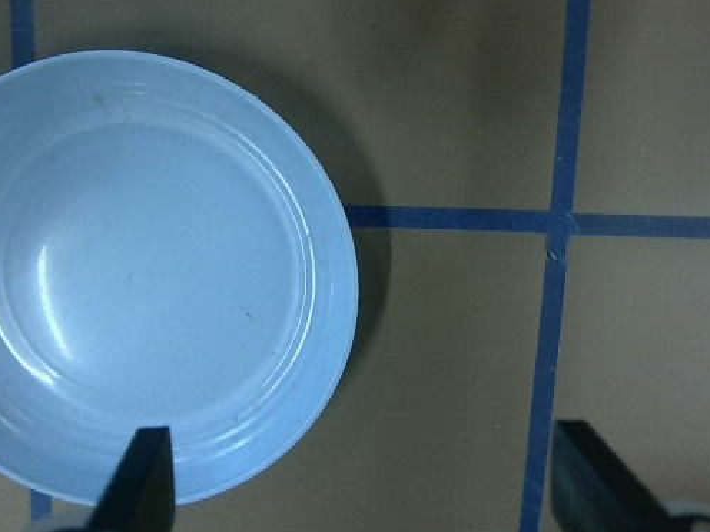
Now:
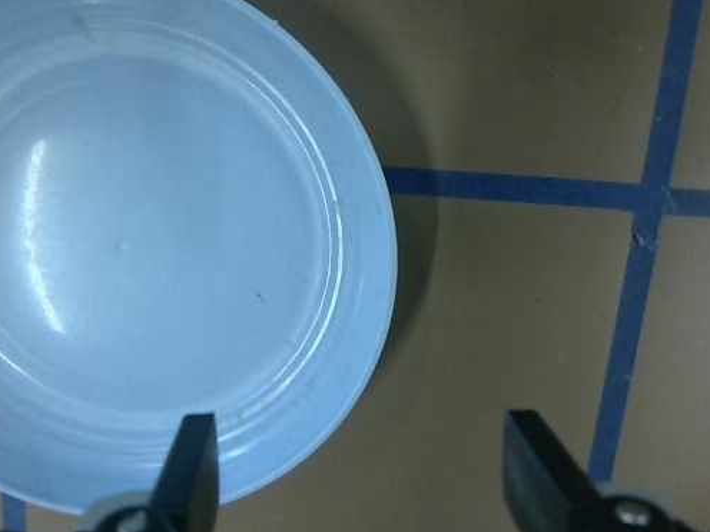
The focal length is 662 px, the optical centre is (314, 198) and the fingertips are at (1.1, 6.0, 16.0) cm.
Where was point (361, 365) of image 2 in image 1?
[333, 368]
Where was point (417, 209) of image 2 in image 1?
[373, 238]
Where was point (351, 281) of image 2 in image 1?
[323, 298]
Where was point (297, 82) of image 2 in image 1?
[273, 141]
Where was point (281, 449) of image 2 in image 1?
[270, 443]
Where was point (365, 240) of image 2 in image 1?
[332, 265]
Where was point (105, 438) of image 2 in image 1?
[121, 443]
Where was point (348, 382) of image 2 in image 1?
[323, 383]
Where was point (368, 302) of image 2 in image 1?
[337, 315]
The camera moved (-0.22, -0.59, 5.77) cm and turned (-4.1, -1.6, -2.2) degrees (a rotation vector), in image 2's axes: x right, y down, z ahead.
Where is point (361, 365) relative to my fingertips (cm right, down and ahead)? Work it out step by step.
In image 1: (333, 368)
Lens distortion: small
With the camera's turn undone = (333, 368) rotated by (4.1, 1.6, 2.2) degrees = (346, 319)
Parallax in y = 319 − 365 = -46 px
Pixels from centre = 319 − 198 = 121 px
Depth = (focal length × move down − pixels from centre × move ahead) / parallax = (662 × (-0.59) − 121 × 5.77) / (-46) = (-390.58 − 698.17) / (-46) = -1088.75 / (-46) = 23.7 cm
Right of the camera = (x − centre x) × depth / focal length = (361 − 314) × 23.7 / 662 = 1.7 cm
Down from the camera = (y − centre y) × depth / focal length = (365 − 198) × 23.7 / 662 = 6.0 cm
Offset = (right, down, depth) − fingertips = (1.7, 6.0, 23.7) − (1.1, 6.0, 16.0) = (0.6, 0.0, 7.7) cm
Between the fingers? no
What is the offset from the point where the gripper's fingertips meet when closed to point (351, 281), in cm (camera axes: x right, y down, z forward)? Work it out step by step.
In image 1: (323, 298)
Lens distortion: small
With the camera's turn undone = (323, 298) rotated by (4.1, 1.6, 2.2) degrees = (338, 251)
Parallax in y = 251 − 281 = -30 px
Pixels from centre = 251 − 198 = 53 px
Depth = (focal length × move down − pixels from centre × move ahead) / parallax = (662 × (-0.59) − 53 × 5.77) / (-30) = (-390.58 − 305.81) / (-30) = -696.39 / (-30) = 23.2 cm
Right of the camera = (x − centre x) × depth / focal length = (351 − 314) × 23.2 / 662 = 1.3 cm
Down from the camera = (y − centre y) × depth / focal length = (281 − 198) × 23.2 / 662 = 2.9 cm
Offset = (right, down, depth) − fingertips = (1.3, 2.9, 23.2) − (1.1, 6.0, 16.0) = (0.2, -3.1, 7.2) cm
Between the fingers? no
